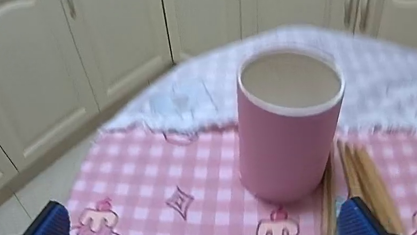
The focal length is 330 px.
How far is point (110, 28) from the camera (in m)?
1.209
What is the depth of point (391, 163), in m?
0.292
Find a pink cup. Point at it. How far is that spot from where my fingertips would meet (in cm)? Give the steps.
Where the fingertips would meet: at (202, 195), depth ≈ 13.1 cm
Pink cup: at (289, 121), depth ≈ 21.2 cm
Forward = object depth − fingertip depth = 21.2 − 13.1 = 8.1 cm
Right of the fingertips ≈ 5.7 cm
Down from the fingertips ≈ -2.7 cm
Total distance = √(forward² + right² + down²) = √(8.1² + 5.7² + (-2.7)²) = 10.3 cm
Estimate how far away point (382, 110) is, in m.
0.343
